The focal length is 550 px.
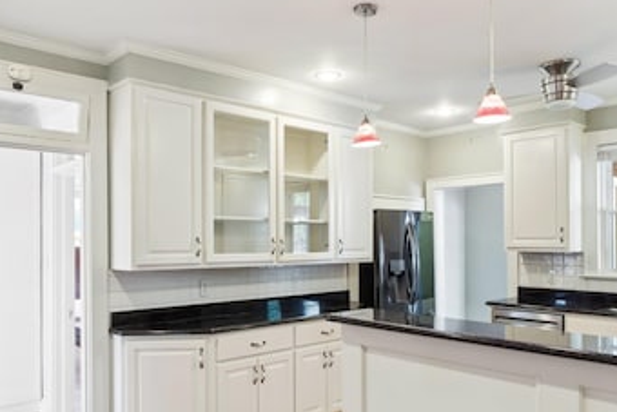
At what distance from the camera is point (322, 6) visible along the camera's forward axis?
2.94 meters

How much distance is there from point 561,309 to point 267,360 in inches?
96.7

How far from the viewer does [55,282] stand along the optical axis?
4453mm

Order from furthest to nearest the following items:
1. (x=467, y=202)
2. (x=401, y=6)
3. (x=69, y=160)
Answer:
(x=467, y=202) → (x=69, y=160) → (x=401, y=6)

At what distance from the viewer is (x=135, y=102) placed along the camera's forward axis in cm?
349

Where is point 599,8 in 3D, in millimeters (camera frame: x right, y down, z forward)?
(1518, -1022, 2957)

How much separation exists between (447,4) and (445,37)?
0.48m

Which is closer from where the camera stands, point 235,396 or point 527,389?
point 527,389

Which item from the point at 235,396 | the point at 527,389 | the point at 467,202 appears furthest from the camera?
the point at 467,202

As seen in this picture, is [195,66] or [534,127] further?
[534,127]

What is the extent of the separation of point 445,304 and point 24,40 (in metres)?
4.74

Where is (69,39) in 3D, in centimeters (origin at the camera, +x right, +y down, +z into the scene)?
(-144, -100, 337)

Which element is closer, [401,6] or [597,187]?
[401,6]

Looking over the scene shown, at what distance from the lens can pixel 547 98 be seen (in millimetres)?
3663

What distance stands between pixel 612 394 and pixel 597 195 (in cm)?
334

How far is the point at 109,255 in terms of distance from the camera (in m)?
3.54

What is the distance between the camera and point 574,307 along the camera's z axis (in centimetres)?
455

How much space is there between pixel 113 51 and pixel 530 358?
300 centimetres

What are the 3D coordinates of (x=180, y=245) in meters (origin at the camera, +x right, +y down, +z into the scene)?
(-0.85, 0.27, 3.60)

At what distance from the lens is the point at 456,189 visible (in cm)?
625

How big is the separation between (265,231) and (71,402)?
2216 millimetres

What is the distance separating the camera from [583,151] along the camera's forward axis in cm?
477

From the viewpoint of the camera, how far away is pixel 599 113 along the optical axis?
15.6ft
